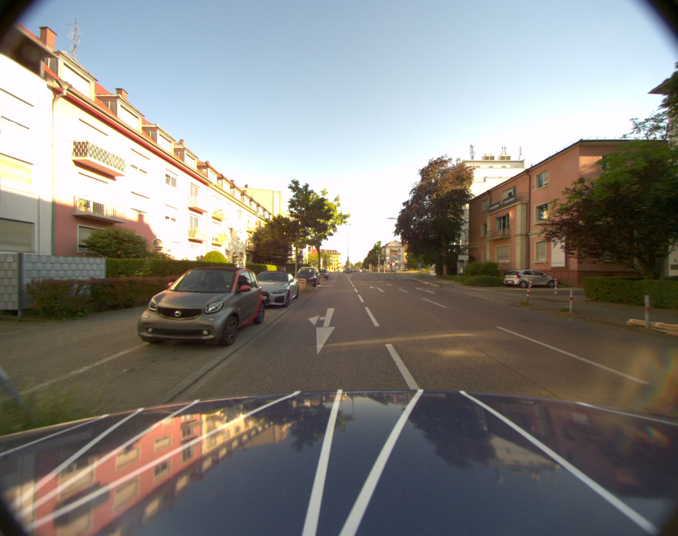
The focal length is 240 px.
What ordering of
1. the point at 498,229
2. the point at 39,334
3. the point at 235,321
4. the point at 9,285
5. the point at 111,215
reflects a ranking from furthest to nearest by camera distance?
1. the point at 498,229
2. the point at 111,215
3. the point at 9,285
4. the point at 39,334
5. the point at 235,321

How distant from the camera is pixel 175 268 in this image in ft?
38.1

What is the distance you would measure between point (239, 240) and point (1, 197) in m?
24.3

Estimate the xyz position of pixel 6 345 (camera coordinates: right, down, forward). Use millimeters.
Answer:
(-6756, 1504, 4811)

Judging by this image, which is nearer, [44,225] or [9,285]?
[9,285]

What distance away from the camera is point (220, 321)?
4.51m

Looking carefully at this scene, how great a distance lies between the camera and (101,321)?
681 centimetres

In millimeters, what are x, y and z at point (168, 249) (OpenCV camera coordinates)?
(-14297, -1744, 19763)

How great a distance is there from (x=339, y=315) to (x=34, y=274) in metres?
8.52

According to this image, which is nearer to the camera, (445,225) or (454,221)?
(445,225)

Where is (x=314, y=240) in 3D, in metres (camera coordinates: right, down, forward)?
(-3.19, -3.73, 29.31)

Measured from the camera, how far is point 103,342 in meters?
5.12

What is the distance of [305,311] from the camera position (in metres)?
9.35

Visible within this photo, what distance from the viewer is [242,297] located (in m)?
5.16

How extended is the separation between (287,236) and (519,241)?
23019mm

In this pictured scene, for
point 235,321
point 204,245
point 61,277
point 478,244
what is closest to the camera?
point 235,321

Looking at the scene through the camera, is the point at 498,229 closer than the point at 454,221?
Yes

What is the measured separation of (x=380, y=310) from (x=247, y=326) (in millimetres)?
5123

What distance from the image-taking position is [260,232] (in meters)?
39.4

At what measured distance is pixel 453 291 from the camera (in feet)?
60.0

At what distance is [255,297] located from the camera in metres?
6.15

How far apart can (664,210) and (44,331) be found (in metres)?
19.9

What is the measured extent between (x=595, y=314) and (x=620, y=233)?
3.31m
